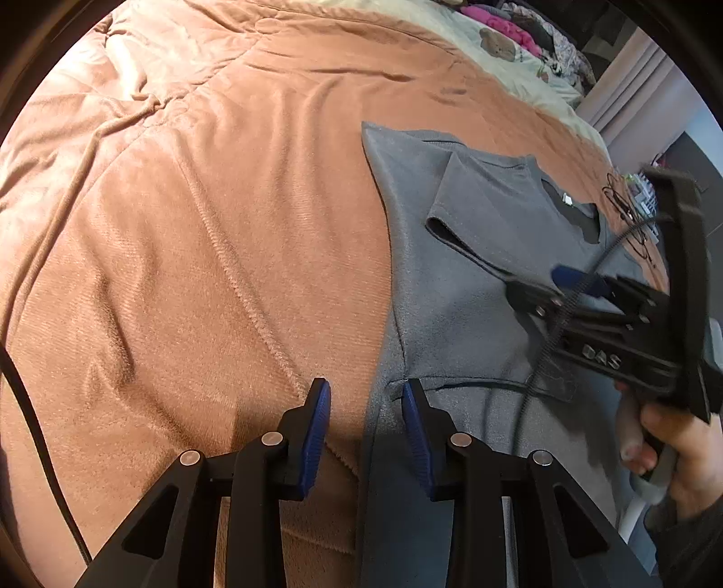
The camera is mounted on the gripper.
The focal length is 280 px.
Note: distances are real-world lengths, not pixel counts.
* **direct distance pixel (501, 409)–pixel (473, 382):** 2.3 cm
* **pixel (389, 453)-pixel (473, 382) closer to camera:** pixel (389, 453)
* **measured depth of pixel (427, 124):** 24.7 cm
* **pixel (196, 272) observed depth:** 11.6 cm
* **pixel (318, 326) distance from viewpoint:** 12.4 cm
